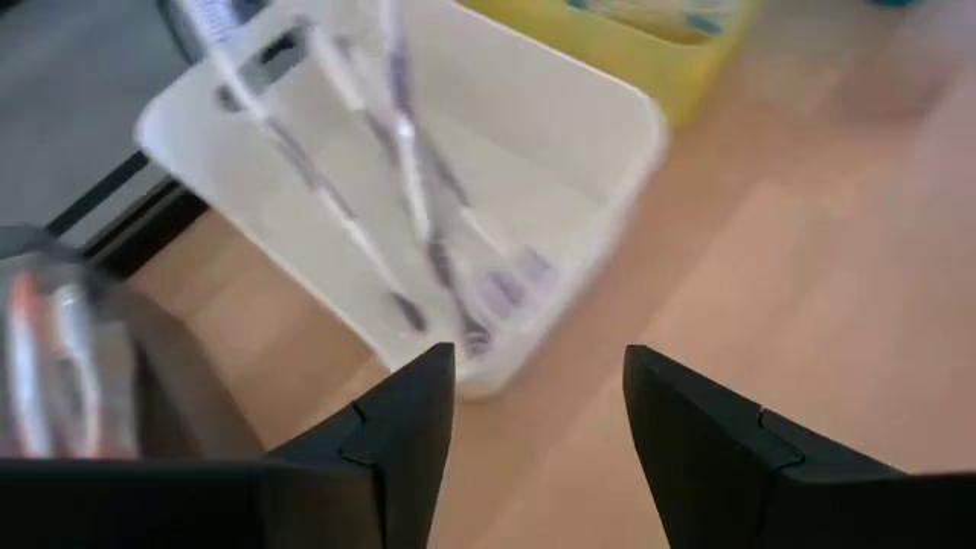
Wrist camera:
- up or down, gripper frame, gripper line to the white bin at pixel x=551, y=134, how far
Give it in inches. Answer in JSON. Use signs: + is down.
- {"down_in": -1.6}
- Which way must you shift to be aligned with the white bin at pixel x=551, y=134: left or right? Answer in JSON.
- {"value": "right"}
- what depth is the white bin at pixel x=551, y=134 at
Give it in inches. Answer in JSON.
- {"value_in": 9.4}
